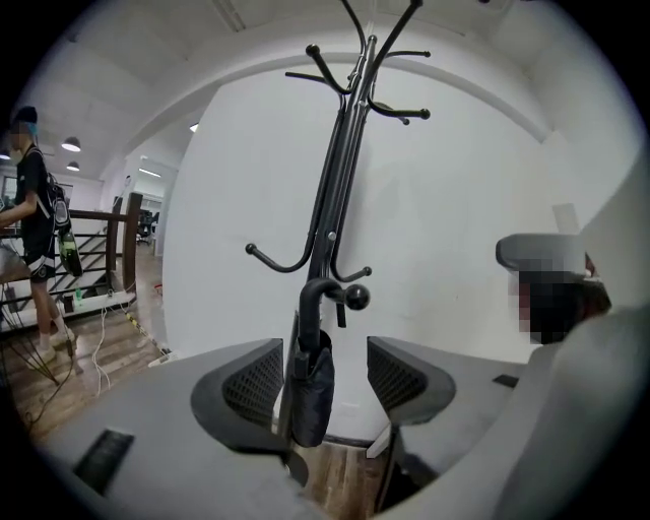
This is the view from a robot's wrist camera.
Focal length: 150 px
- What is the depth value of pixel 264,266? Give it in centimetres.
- 60.0 centimetres.
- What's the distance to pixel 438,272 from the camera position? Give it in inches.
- 19.3 inches.
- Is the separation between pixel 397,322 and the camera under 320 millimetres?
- No.
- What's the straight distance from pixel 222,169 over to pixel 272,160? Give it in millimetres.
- 307 millimetres.
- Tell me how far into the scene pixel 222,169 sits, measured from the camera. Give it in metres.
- 0.638 metres.
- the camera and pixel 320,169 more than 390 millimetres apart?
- Yes.
